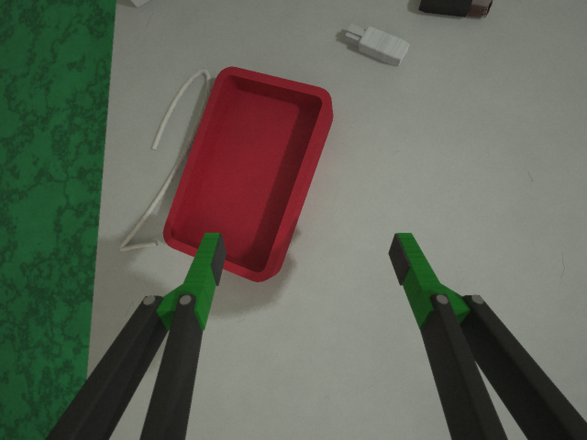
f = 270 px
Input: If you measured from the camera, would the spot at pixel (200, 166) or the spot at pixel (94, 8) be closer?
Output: The spot at pixel (200, 166)
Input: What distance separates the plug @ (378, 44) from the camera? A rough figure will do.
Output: 23 centimeters
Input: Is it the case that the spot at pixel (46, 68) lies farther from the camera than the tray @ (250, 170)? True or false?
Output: True
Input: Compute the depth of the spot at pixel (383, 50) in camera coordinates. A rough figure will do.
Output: 23 centimeters
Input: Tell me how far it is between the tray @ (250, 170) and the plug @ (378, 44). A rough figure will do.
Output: 15 centimeters
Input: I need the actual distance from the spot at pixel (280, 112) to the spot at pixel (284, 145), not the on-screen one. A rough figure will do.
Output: 3 centimeters
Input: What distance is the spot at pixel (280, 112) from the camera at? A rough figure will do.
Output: 26 centimeters
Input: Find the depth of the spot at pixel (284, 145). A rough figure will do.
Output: 25 centimeters
